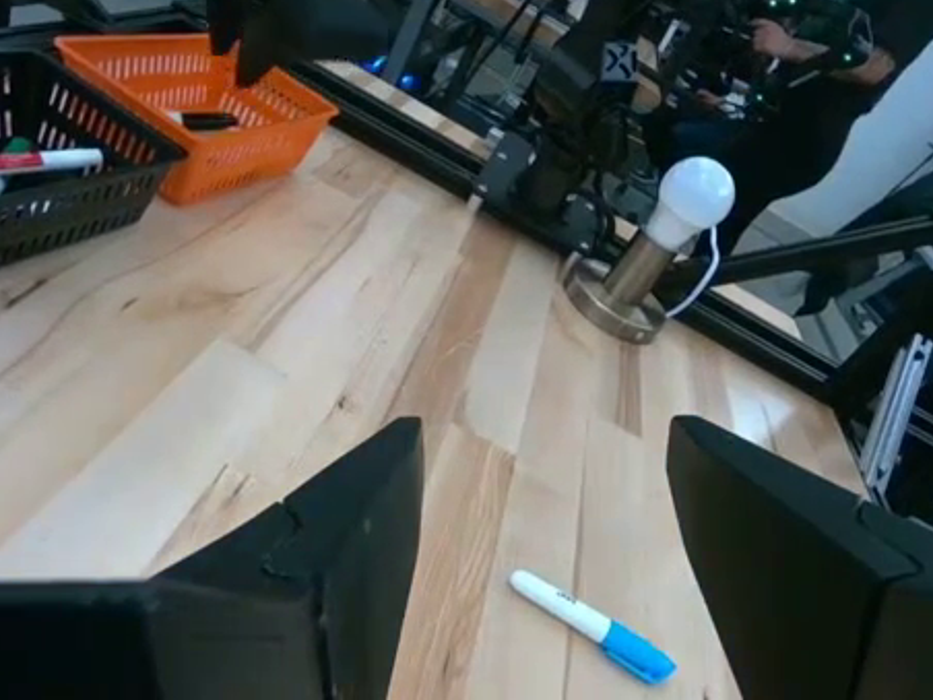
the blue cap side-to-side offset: Right by 5.2 centimetres.
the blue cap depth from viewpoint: 31.1 centimetres.
